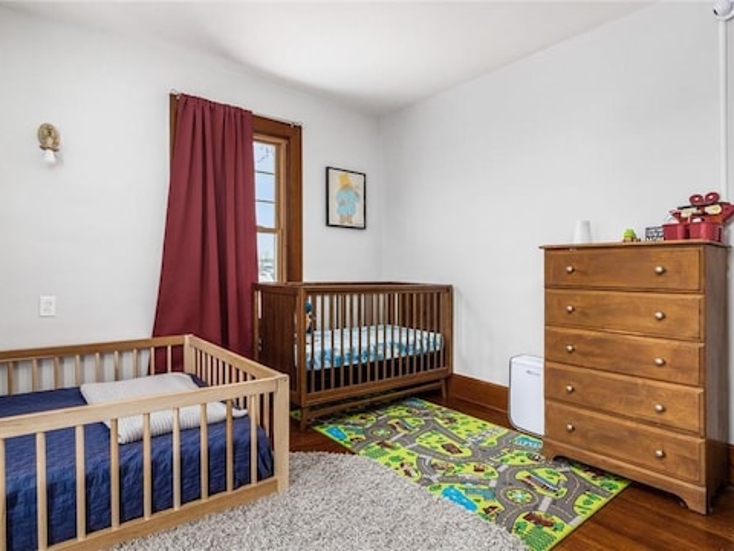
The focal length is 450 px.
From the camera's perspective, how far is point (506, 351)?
2.99m

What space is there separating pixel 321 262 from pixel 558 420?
2.15m

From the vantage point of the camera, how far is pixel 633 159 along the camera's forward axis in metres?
2.36

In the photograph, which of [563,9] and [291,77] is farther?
[291,77]

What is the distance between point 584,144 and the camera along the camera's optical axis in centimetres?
258

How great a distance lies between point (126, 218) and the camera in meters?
2.75

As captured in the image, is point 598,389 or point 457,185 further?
point 457,185

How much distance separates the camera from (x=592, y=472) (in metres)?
2.08

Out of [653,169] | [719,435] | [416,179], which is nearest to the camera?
[719,435]

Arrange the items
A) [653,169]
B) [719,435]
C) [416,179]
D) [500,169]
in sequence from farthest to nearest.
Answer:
[416,179], [500,169], [653,169], [719,435]

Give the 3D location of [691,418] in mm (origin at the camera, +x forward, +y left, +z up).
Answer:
(1736, -1298, -570)

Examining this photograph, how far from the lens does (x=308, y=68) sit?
9.93 ft

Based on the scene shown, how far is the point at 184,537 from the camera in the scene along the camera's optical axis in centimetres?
159

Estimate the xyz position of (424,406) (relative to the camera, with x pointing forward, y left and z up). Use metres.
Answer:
(3.12, -0.41, -0.92)

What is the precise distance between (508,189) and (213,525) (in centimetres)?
252

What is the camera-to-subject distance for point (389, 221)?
396cm

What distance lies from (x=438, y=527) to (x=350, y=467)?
1.95 feet

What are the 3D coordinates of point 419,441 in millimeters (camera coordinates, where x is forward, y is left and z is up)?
(2466, -296, -918)

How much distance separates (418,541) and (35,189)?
257 centimetres

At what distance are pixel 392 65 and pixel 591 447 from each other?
99.8 inches

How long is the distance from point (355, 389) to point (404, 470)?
0.85 meters

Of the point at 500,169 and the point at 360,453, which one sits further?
the point at 500,169

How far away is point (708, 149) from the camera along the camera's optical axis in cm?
207
